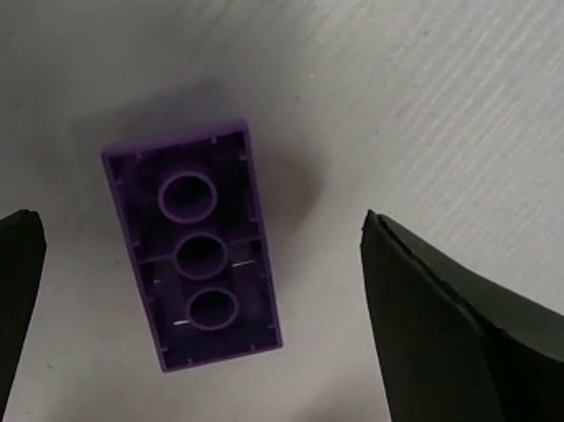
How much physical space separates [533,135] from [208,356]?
10.3 cm

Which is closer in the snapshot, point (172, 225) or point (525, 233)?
point (172, 225)

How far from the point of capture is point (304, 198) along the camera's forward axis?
0.564 ft

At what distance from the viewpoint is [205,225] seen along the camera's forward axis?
5.78 inches

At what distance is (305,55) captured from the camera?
0.151m

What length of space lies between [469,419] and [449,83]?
97 mm

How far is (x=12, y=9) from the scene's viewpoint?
0.433 feet

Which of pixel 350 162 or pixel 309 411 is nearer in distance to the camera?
pixel 350 162

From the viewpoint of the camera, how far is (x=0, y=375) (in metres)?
0.123

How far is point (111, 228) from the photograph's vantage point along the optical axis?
16.5 cm

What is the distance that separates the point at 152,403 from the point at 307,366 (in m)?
0.049

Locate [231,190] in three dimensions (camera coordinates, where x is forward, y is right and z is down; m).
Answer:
(0.144, -0.011, -0.005)

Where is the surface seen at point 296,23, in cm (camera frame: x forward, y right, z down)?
(14.7, 0.3, -4.3)

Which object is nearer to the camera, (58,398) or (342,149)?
(342,149)

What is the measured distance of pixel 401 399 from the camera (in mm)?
120

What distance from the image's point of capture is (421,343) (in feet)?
0.353

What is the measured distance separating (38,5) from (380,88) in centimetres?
8.2

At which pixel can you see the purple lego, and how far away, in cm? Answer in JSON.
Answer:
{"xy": [193, 248], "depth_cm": 15.1}
